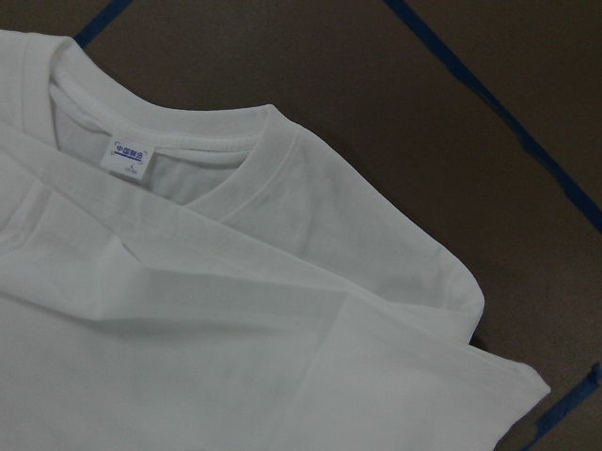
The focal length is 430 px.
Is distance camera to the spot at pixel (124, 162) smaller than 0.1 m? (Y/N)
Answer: N
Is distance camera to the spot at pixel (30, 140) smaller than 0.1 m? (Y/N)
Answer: N
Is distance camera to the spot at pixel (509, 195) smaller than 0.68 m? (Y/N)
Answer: Y
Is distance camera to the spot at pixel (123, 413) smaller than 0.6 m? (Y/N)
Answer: Y
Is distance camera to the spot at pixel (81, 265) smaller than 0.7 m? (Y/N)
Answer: Y
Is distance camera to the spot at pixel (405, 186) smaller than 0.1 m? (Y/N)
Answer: N
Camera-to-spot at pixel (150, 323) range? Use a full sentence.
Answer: Relative to the camera, the spot at pixel (150, 323) sits at a depth of 0.285 m.
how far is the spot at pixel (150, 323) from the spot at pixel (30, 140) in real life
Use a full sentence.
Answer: The distance of the spot at pixel (30, 140) from the spot at pixel (150, 323) is about 0.147 m.
